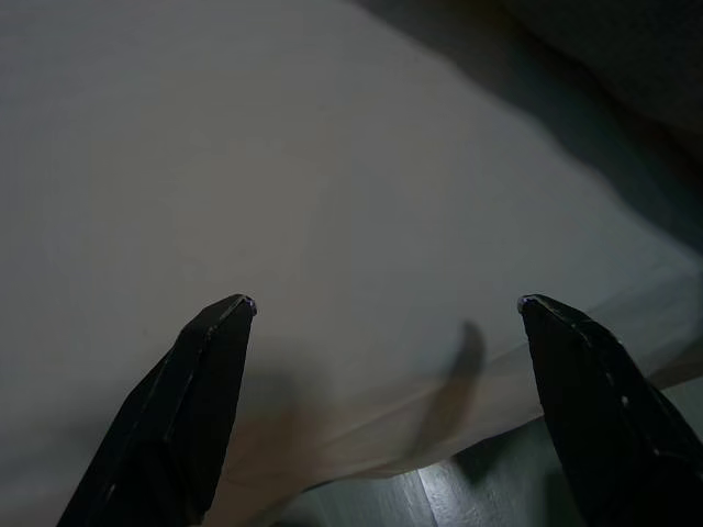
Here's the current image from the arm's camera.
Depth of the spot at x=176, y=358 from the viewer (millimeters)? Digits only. 80
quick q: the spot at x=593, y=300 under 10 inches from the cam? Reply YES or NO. YES
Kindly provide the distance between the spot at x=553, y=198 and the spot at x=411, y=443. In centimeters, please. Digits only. 10.4
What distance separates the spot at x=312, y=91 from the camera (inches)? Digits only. 7.4
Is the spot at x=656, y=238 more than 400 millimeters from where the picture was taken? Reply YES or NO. NO
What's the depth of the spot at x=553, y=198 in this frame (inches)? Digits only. 6.8
